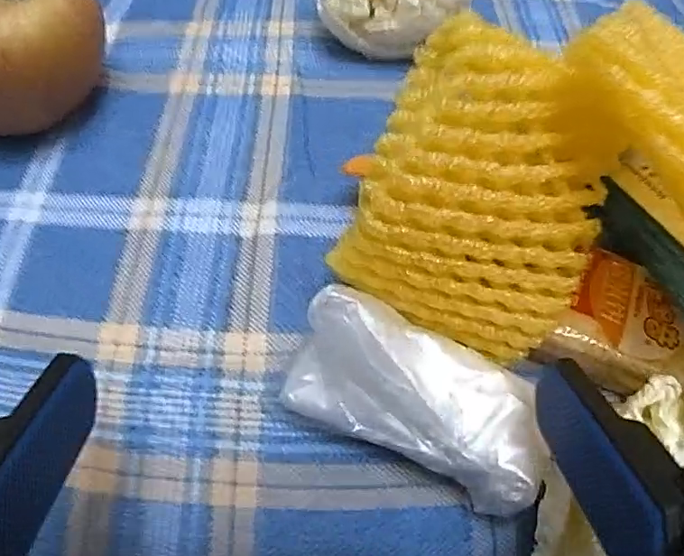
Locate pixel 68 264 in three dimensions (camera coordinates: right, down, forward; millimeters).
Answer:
(-87, -2, 162)

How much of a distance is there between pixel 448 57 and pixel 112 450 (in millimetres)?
128

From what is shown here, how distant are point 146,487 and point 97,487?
0.044ft

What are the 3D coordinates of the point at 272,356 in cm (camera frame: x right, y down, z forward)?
(-1.9, 2.2, 15.4)

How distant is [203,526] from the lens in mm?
128

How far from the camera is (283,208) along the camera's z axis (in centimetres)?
18.1

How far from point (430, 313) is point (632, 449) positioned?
65 mm

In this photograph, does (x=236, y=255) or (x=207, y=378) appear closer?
(x=207, y=378)

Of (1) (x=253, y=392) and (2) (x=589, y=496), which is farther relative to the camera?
(1) (x=253, y=392)

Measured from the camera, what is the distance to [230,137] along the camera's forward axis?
0.195 metres

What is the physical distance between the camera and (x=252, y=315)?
16.0 cm

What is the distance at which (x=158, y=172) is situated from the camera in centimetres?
18.4

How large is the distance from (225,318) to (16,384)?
6.6cm

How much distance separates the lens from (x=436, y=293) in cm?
13.1

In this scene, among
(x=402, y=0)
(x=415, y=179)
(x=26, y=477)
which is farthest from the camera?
(x=402, y=0)

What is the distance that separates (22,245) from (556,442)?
167 mm

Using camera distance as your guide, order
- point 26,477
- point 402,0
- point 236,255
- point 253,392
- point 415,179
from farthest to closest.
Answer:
point 402,0, point 236,255, point 253,392, point 415,179, point 26,477

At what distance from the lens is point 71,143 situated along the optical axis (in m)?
0.188

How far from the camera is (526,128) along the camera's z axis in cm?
10.9

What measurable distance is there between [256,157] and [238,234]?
33 millimetres

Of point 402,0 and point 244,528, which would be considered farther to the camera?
point 402,0

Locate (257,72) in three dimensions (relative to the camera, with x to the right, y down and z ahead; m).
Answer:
(-0.034, -0.084, 0.214)

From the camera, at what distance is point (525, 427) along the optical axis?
0.404 feet
